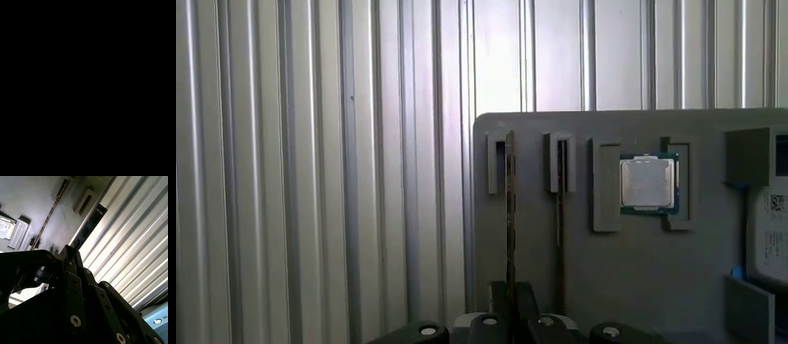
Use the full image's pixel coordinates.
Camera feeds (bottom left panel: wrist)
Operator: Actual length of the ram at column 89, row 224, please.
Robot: Approx. 2.0 inches
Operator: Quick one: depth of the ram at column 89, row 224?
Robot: Approx. 5.5 inches
